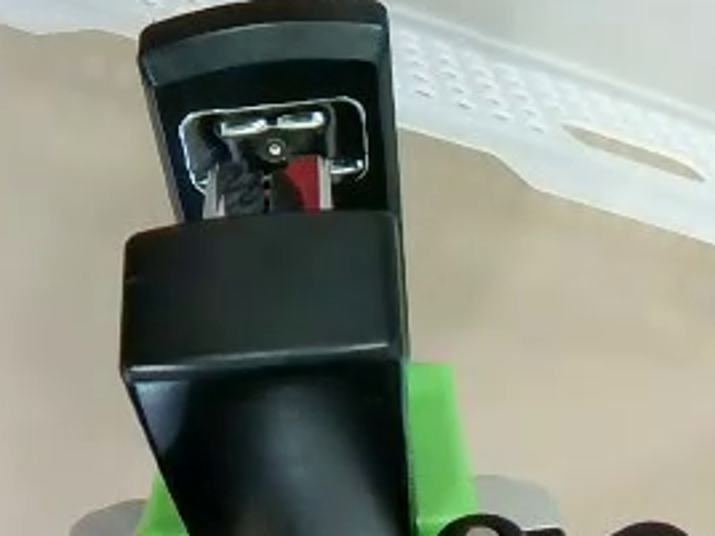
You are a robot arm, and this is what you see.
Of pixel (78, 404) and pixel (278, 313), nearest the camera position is pixel (278, 313).
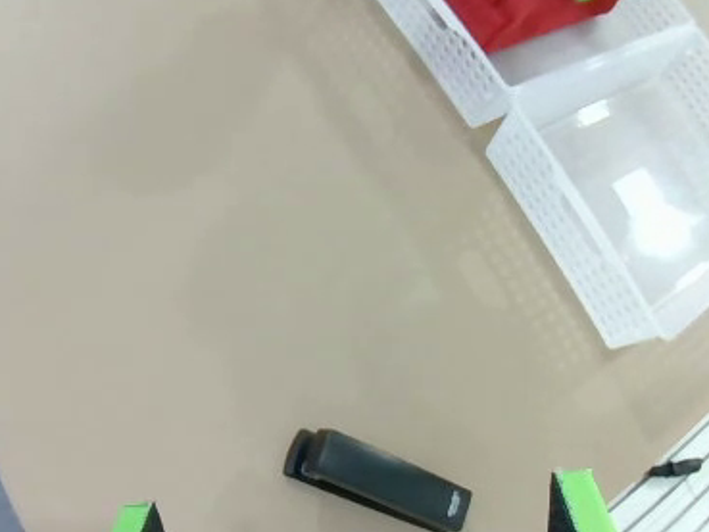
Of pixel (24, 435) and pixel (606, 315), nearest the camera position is pixel (24, 435).
